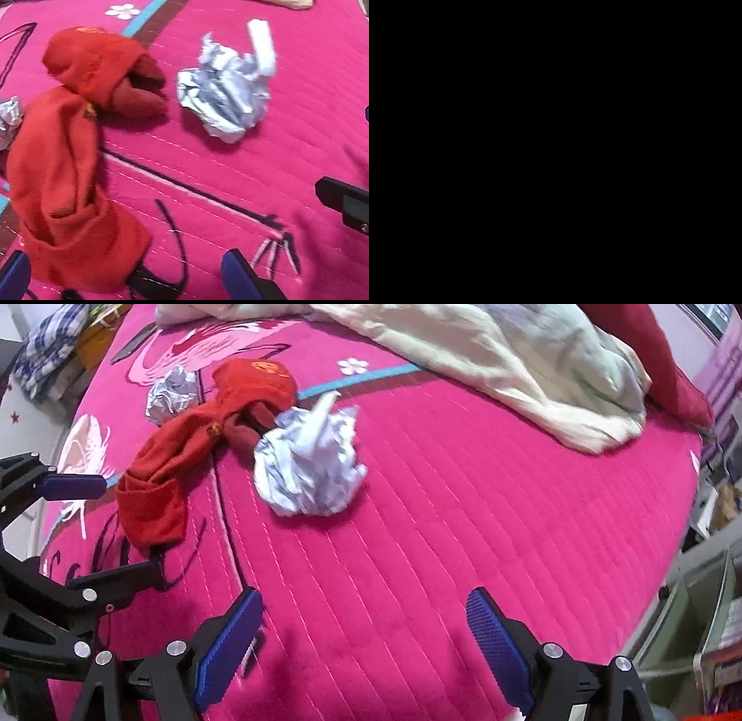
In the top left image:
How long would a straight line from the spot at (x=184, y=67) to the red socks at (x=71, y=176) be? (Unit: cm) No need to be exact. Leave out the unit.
14

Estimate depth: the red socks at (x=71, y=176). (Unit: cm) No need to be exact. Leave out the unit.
13

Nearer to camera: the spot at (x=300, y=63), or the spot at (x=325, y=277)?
spot at (x=325, y=277)

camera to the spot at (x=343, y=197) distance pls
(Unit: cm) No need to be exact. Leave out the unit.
12

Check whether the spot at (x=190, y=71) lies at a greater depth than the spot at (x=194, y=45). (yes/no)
No.

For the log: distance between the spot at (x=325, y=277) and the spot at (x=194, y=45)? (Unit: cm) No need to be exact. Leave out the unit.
22

